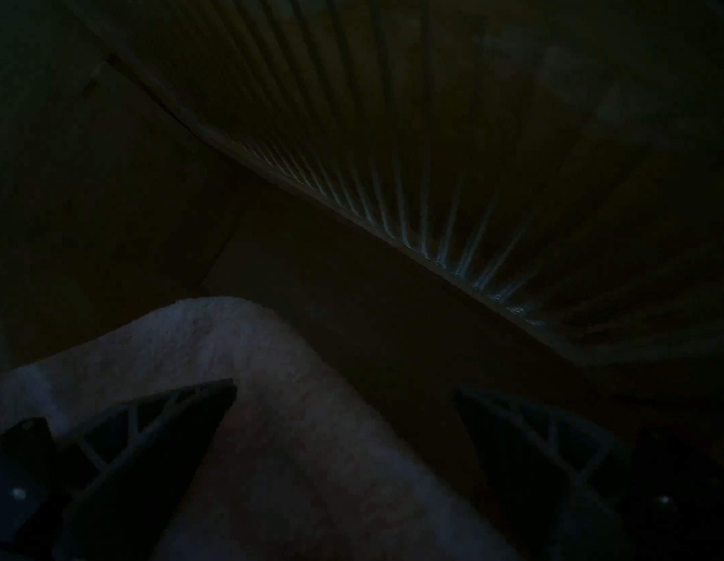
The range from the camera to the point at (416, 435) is 31.2 centimeters.
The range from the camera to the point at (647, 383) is 12.7 centimeters.
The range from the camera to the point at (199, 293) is 35.8 centimeters.
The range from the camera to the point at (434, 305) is 33.0 centimeters.
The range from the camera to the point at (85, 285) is 20.4 centimeters.
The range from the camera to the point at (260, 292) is 37.0 centimeters.
